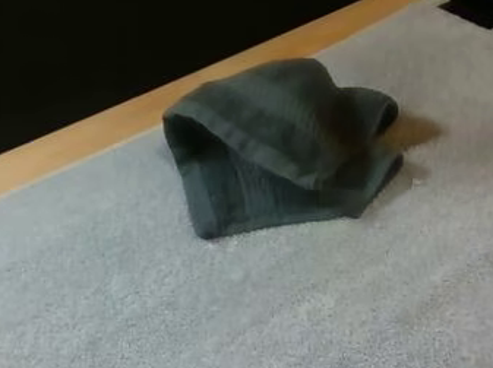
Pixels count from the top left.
estimated width of the bunched towel: 6.6 inches
the bunched towel depth estimate: 24.6 inches
